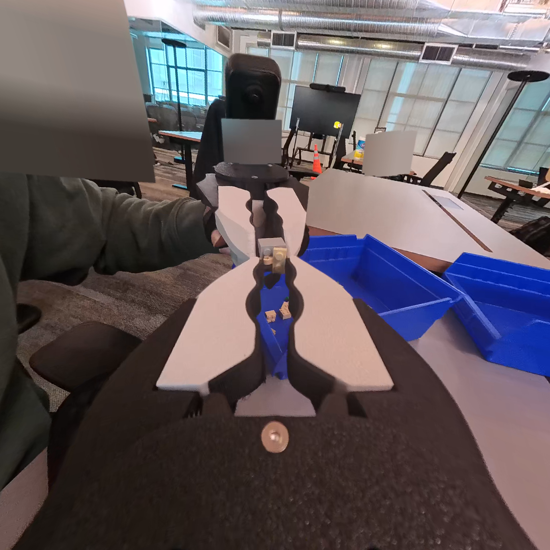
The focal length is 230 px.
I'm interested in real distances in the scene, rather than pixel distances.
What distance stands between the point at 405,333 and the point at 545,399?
207 millimetres

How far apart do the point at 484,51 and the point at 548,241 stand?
14.819ft

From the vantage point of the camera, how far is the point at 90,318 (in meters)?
1.228

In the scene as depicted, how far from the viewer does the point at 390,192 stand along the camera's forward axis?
3.794 feet

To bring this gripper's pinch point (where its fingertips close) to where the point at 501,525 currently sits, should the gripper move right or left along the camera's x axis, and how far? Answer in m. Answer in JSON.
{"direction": "right", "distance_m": 0.040}

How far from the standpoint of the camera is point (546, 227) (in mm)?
2873

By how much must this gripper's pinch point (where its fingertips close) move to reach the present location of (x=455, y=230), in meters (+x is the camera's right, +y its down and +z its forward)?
(0.591, -0.137, 0.610)

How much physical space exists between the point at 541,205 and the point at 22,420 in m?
3.686

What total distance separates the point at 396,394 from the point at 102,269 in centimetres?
43.4

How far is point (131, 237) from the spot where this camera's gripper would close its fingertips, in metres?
0.291

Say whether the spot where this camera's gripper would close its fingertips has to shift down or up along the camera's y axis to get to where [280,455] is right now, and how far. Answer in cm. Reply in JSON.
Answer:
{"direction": "down", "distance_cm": 4.5}

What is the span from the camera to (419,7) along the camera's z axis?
12.290ft

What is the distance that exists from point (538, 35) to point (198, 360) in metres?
6.816

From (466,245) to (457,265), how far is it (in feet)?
0.725

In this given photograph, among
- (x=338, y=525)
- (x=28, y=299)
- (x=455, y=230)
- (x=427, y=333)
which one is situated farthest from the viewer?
(x=28, y=299)

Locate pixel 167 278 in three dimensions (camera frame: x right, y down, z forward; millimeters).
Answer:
(-748, 25, 1601)

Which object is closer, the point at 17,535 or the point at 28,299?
the point at 17,535

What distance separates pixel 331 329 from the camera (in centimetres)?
8.1

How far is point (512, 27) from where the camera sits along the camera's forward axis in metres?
3.773

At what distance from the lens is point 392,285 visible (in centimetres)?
43.8

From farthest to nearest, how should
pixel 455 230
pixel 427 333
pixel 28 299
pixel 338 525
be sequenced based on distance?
pixel 28 299
pixel 455 230
pixel 427 333
pixel 338 525

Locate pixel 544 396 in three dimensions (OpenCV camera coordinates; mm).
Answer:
(384, 174, 329)

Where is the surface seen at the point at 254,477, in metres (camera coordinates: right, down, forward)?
(-0.004, 0.038, 0.044)

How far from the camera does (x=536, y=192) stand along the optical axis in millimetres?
2174

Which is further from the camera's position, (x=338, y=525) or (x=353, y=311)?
(x=353, y=311)

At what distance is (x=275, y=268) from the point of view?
0.141 m

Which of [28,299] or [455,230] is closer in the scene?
[455,230]
